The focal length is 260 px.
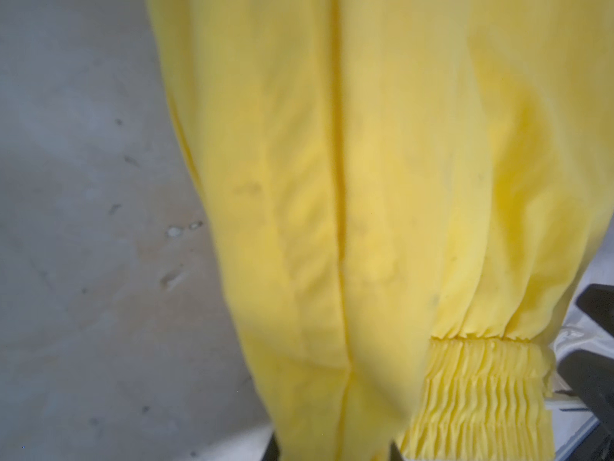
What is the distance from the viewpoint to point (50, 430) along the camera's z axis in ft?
0.238

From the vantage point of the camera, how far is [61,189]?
0.221 ft

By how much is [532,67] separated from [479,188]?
5.6 cm

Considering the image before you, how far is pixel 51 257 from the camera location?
68 mm

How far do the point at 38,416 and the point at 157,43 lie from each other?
0.326 ft

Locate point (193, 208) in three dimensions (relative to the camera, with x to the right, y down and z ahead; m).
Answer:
(-0.035, -0.006, 0.081)

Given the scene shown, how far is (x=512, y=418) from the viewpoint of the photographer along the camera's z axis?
10.9 cm

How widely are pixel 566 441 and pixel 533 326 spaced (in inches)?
9.55

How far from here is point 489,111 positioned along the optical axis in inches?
4.01

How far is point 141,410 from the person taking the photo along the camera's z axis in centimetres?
8.1

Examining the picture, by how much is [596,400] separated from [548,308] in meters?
0.037

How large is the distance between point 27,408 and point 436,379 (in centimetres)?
13.3

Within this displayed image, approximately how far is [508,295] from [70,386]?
166 mm

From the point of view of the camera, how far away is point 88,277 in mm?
72

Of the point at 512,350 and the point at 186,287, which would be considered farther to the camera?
the point at 512,350

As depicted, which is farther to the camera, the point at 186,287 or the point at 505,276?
the point at 505,276

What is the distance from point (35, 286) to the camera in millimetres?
68

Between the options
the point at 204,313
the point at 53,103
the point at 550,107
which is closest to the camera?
the point at 53,103

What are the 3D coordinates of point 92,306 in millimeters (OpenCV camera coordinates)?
(-59, 20, 73)

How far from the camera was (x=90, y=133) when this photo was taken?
6.8 centimetres

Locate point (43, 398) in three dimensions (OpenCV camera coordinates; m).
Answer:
(-0.071, 0.042, 0.071)

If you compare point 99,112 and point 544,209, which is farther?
point 544,209

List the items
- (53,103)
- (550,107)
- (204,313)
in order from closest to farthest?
(53,103) < (204,313) < (550,107)
